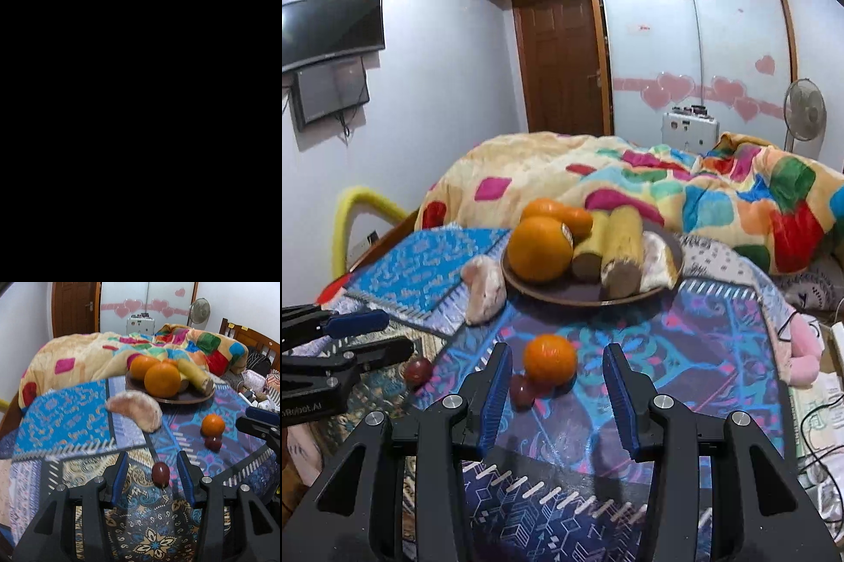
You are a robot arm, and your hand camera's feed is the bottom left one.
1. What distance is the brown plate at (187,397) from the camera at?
25.1 centimetres
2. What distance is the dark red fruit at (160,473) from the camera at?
13.1 centimetres
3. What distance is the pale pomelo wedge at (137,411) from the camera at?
19.9 centimetres
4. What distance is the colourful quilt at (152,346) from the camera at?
61.1 centimetres
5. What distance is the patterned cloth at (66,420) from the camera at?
19.3 centimetres
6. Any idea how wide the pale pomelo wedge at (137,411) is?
4.6 centimetres
